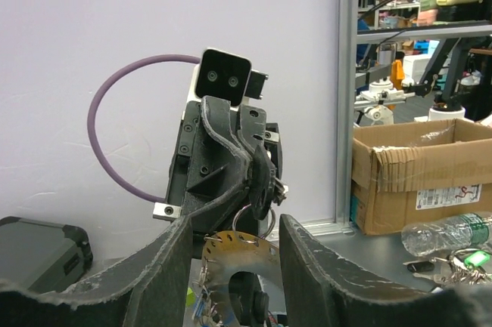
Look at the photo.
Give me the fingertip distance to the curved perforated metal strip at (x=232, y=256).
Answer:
Approximately 3.2 centimetres.
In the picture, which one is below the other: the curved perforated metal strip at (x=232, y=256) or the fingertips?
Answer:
The curved perforated metal strip at (x=232, y=256).
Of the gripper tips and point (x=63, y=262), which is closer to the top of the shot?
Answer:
The gripper tips.
